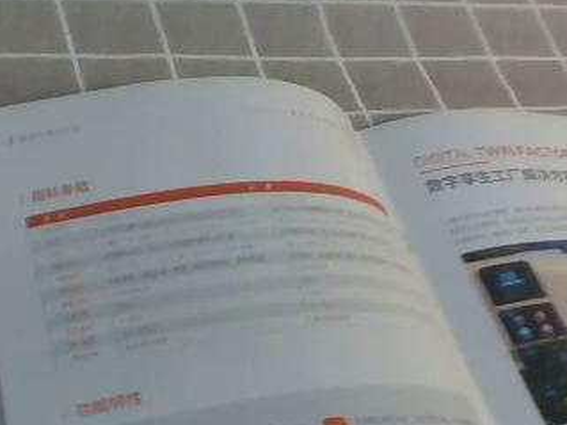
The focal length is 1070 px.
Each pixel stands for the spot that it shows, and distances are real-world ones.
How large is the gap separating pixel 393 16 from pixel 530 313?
20.8 centimetres

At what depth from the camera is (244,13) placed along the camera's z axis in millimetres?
582

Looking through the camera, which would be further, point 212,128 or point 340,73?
point 340,73

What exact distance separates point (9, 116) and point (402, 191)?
0.619ft

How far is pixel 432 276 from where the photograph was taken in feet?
1.616

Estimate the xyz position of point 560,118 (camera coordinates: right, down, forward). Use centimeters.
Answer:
(15.0, -5.1, 60.2)

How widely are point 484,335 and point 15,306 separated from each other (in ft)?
0.676

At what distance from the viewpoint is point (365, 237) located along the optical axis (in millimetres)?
456

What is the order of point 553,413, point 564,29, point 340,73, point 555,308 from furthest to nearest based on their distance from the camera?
point 564,29, point 340,73, point 555,308, point 553,413

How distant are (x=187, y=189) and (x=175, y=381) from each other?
0.303ft

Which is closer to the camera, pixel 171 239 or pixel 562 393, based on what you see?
pixel 171 239

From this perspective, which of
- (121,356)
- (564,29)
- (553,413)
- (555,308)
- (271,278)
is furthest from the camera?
(564,29)

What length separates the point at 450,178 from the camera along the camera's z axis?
54.0 cm

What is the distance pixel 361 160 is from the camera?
51.2 cm

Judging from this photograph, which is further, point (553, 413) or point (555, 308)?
point (555, 308)

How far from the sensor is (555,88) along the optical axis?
2.044ft

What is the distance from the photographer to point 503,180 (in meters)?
0.551

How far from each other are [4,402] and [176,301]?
0.075m

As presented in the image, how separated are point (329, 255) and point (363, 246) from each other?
0.020 m

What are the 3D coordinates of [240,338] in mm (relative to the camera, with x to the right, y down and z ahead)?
(-16, 47, 401)

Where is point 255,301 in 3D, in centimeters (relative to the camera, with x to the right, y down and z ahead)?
(-1.1, 3.4, 41.4)

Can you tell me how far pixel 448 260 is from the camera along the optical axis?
0.502 metres

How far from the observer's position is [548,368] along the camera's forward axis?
0.475 metres
